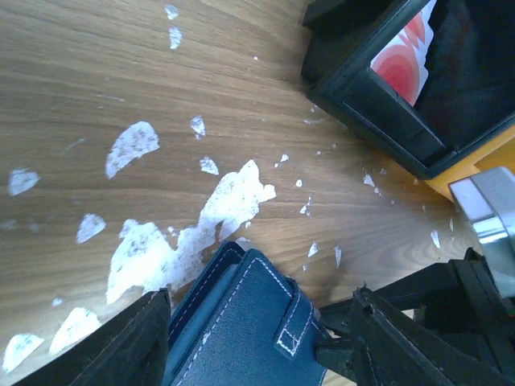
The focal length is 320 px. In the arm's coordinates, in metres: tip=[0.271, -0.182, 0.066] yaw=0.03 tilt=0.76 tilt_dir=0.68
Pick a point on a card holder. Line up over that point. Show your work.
Card holder: at (241, 322)
Spot straight below the gripper: (180, 271)
Offset right in the picture ~ 0.016 m
Offset up in the picture ~ -0.020 m
Picture right, in the arm's axes = (cos(yaw), sin(yaw)) = (cos(0.03), sin(0.03)) = (1.000, 0.030)
Picture up, in the arm's axes = (-sin(yaw), cos(yaw)) = (-0.030, 1.000)
Move = offset right * picture right + offset up * picture up = 0.016 * (1.000, 0.030) + (-0.020) * (-0.030, 1.000) = (0.017, -0.020) m
New position = tip + move = (0.271, -0.182) + (0.017, -0.020) = (0.288, -0.202) m
Distance to move = sqrt(0.017**2 + (-0.020)**2) = 0.026 m
Lined up already (within 0.02 m)? 0.026 >= 0.02, so no
